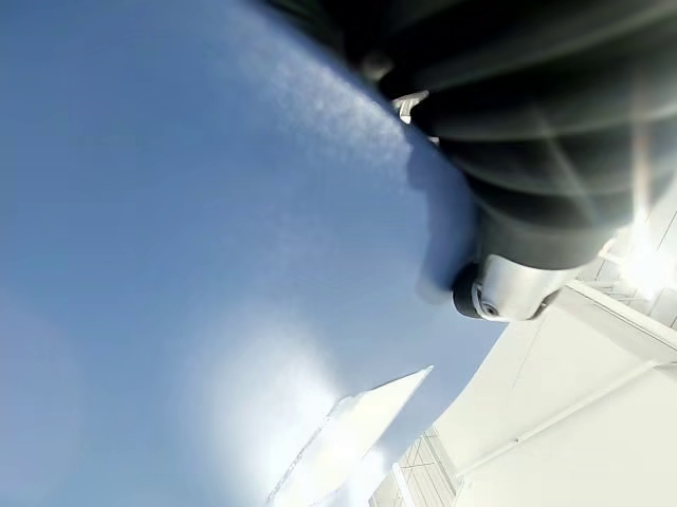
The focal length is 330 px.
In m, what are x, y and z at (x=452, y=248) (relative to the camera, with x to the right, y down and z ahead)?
(0.030, -0.007, 0.095)

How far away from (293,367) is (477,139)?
0.07 meters

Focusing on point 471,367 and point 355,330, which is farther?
point 471,367

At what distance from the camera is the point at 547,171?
0.196ft

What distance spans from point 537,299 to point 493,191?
3.0 centimetres

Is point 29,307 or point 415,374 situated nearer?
point 29,307

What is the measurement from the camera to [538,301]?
0.273ft

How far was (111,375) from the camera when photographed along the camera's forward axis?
0.207ft

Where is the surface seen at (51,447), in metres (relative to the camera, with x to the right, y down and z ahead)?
(-0.059, 0.035, 0.065)

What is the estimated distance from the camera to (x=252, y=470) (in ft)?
0.37

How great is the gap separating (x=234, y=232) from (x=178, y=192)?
0.01m

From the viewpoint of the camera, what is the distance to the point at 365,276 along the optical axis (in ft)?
0.28

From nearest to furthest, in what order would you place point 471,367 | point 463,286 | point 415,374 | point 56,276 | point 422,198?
point 56,276 → point 422,198 → point 463,286 → point 415,374 → point 471,367

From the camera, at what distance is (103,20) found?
3.6cm

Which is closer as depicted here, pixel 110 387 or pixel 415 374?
pixel 110 387

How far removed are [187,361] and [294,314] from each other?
2.5 cm

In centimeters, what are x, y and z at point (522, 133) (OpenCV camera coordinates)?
(3.0, -2.4, 5.6)

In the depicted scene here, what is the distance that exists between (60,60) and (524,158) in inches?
2.71

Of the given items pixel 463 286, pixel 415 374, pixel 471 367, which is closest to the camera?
pixel 463 286

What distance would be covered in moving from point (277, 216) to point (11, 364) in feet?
0.16

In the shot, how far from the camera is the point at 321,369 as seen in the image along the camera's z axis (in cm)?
9.8

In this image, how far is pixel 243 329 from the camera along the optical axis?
74mm

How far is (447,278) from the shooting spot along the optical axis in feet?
0.34
